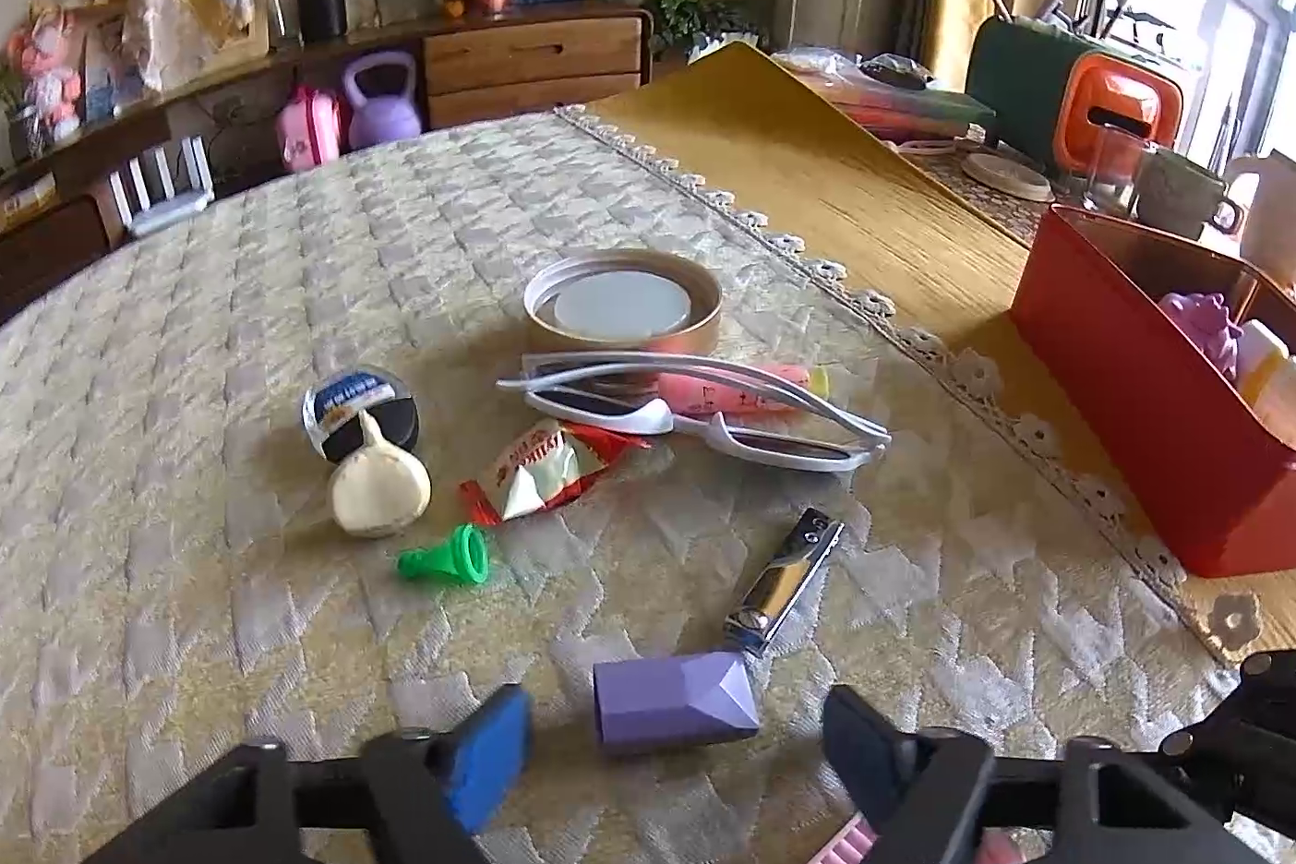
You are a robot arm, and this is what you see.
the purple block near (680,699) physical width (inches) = 0.8
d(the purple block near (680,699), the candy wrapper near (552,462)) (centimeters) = 8.8
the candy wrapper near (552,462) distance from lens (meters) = 0.204
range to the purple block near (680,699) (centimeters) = 15.0
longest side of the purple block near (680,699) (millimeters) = 36
